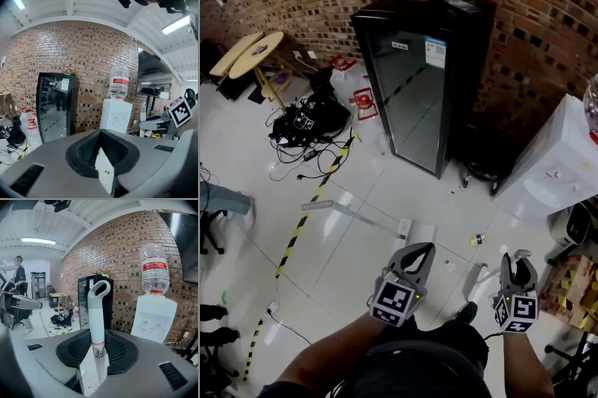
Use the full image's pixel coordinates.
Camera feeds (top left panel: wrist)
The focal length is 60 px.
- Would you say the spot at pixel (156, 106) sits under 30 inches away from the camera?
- No
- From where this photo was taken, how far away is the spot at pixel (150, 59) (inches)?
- Close to 28.4 inches.
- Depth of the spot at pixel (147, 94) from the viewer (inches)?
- About 30.5 inches.
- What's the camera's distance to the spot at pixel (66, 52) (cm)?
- Looks like 82.5 centimeters.
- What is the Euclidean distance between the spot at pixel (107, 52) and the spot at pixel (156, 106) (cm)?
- Around 206.7 centimeters, point to point.
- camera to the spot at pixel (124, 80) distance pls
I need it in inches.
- 27.1 inches, roughly.
